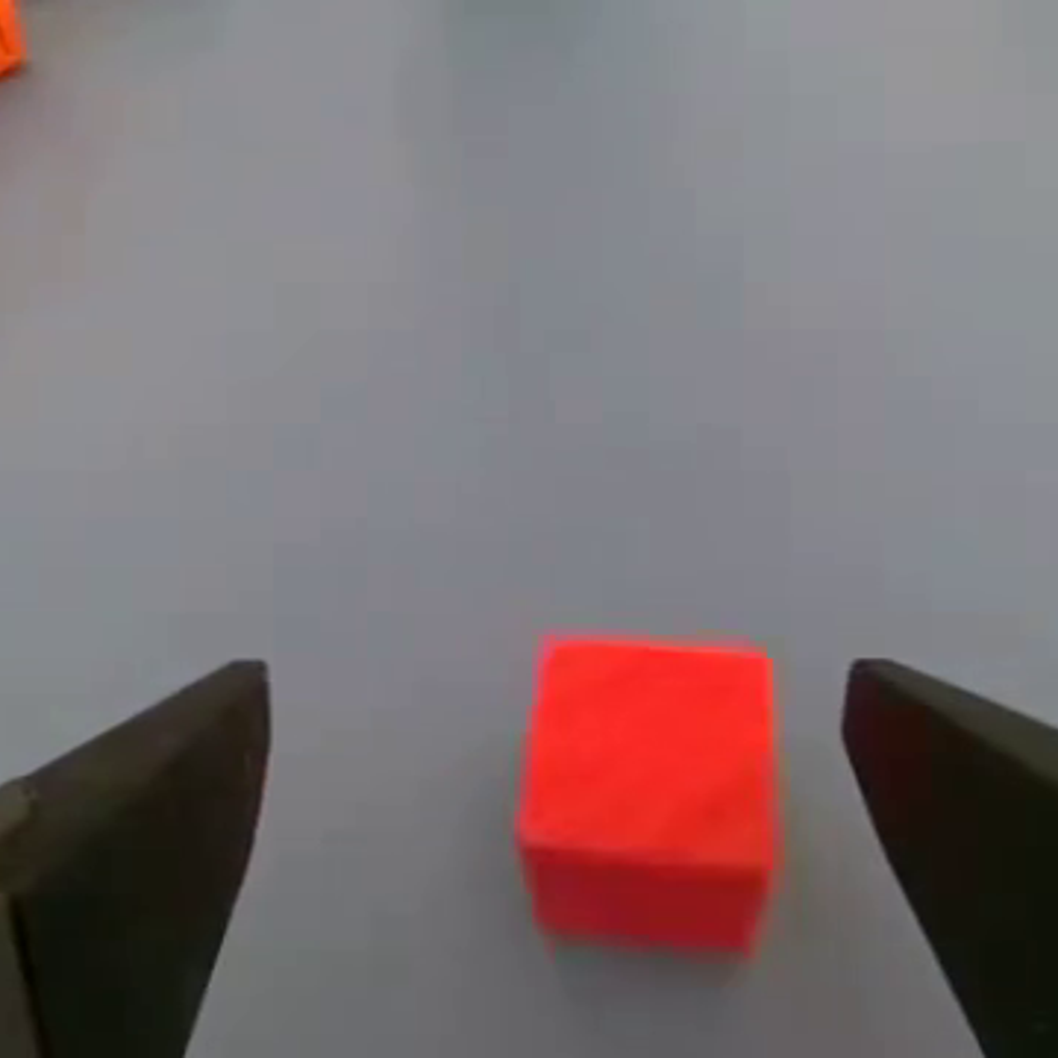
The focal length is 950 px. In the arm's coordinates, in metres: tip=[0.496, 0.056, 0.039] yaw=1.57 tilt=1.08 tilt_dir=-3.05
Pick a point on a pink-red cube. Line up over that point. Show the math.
Pink-red cube: pixel (648, 792)
Spot straight below the gripper: (563, 739)
Error right in the picture ≈ 0.010 m
Error up in the picture ≈ -0.007 m
Picture right, in the arm's axes = (cos(yaw), sin(yaw)) = (cos(1.57), sin(1.57)) = (0.001, 1.000)
Picture up, in the arm's axes = (-sin(yaw), cos(yaw)) = (-1.000, 0.001)
Move = error right × picture right + error up × picture up = 0.010 × (0.001, 1.000) + (-0.007) × (-1.000, 0.001) = (0.007, 0.010) m
Target = tip + move = (0.496, 0.056) + (0.007, 0.010) = (0.503, 0.066) m
Distance to move = √(0.007² + 0.010²) = 0.012 m
Lined up before moving (within 0.02 m)? 0.012 < 0.02, so yes
